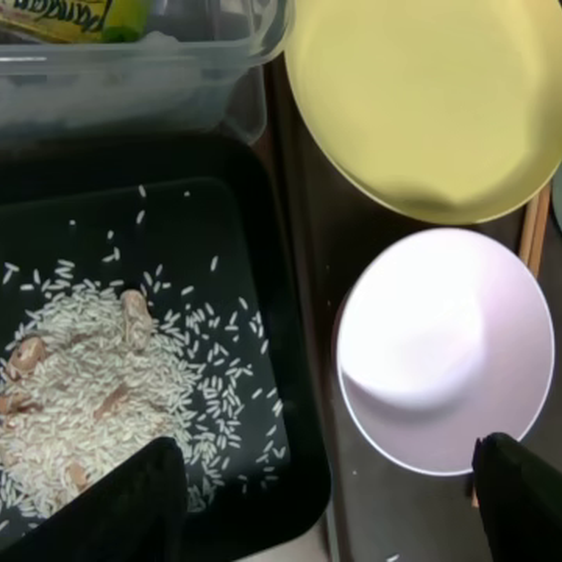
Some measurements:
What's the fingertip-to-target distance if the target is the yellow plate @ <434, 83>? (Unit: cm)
26.5 cm
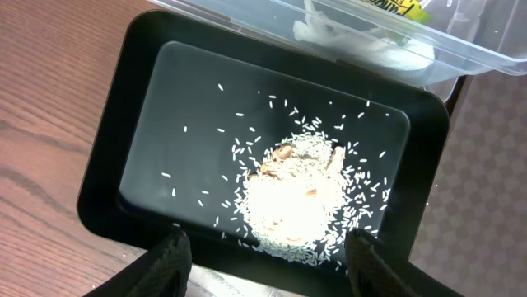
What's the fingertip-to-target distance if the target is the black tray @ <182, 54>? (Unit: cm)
20.9 cm
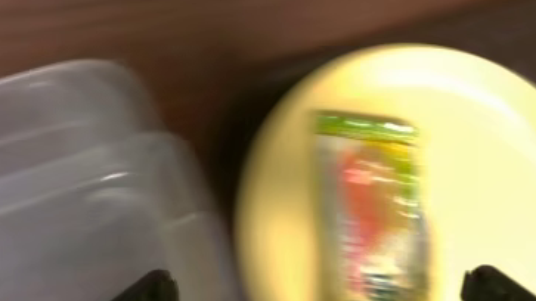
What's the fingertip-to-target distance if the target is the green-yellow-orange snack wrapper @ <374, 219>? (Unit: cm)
14.5 cm
